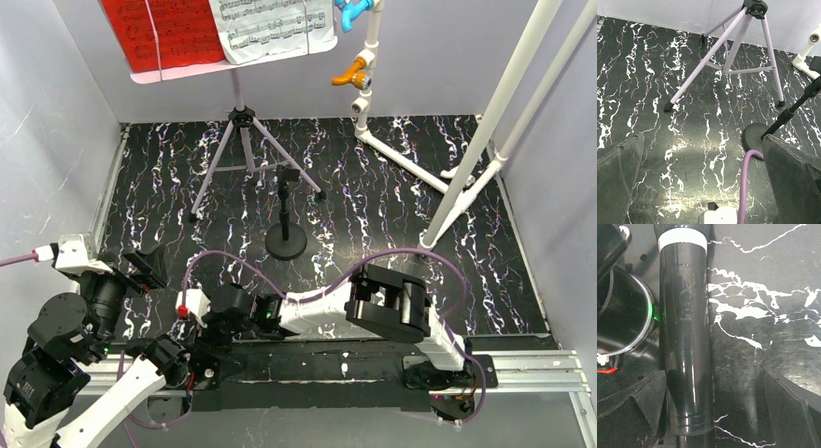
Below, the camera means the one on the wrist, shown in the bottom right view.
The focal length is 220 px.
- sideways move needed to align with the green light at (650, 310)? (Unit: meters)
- Looks like 0.047 meters left.
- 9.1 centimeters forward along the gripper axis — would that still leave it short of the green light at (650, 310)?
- no
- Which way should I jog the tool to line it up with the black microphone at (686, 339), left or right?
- Left!
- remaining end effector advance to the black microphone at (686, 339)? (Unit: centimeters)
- About 2.0 centimeters along the axis.
